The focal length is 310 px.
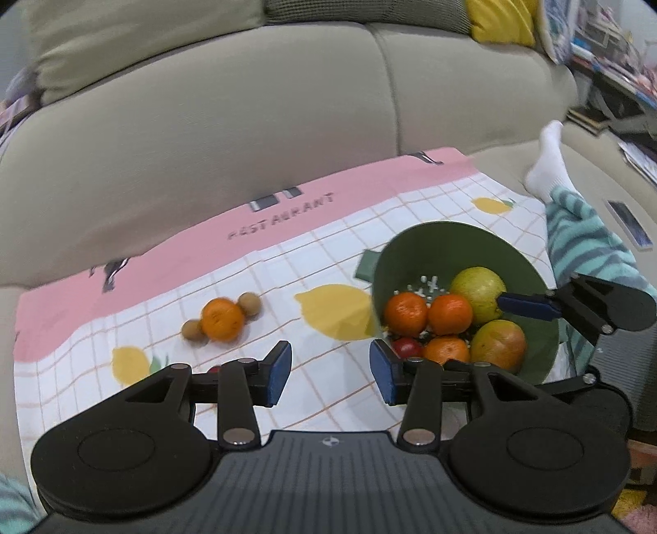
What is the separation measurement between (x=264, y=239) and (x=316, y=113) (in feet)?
0.771

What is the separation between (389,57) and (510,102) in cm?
39.5

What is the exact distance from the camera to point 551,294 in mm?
181

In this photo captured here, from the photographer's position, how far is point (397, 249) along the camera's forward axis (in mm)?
297

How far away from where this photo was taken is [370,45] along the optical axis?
1.486ft

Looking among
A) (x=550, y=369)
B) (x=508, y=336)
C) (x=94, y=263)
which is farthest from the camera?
(x=94, y=263)

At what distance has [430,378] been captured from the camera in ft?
0.297

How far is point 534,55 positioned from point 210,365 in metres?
1.136

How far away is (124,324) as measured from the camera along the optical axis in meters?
0.322

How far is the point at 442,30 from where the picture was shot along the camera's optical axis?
0.503 metres

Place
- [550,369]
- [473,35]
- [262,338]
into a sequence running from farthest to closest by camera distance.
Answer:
1. [473,35]
2. [262,338]
3. [550,369]

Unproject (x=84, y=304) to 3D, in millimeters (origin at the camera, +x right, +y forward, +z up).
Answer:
(-354, 337, -44)

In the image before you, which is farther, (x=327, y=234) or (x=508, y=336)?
(x=327, y=234)

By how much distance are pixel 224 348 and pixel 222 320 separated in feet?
0.121

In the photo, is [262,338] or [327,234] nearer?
[262,338]

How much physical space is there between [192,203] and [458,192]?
0.443 meters

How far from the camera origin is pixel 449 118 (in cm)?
56.9

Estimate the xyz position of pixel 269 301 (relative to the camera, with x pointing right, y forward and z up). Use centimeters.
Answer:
(-6.9, 34.3, -3.2)

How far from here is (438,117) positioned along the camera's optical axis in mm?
559

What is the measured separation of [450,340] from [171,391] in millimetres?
258

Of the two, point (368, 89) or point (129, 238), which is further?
point (368, 89)

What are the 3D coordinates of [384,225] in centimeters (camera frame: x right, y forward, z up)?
(7.7, 42.6, 6.8)

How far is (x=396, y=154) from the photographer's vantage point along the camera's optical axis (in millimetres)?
568
